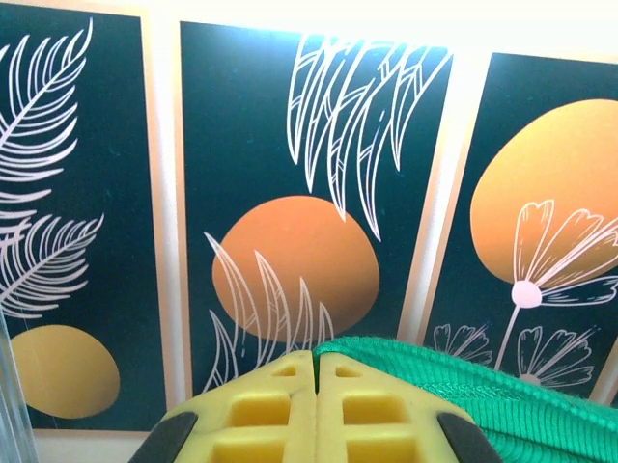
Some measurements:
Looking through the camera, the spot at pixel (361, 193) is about 49.0 centimeters away.
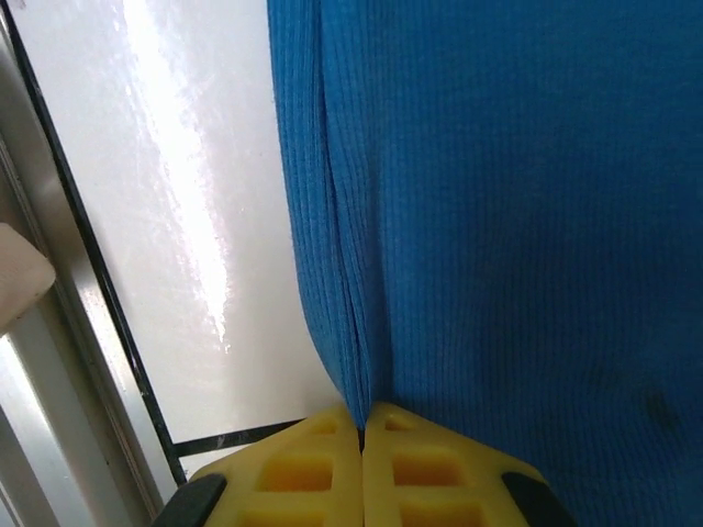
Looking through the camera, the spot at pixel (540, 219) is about 8.3 centimeters away.
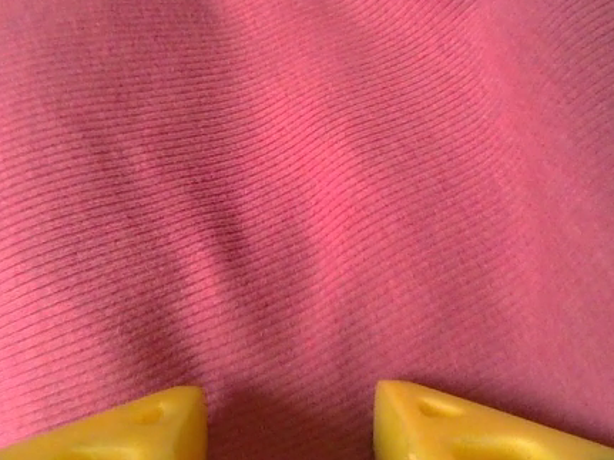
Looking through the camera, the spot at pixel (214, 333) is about 9.9 centimeters away.
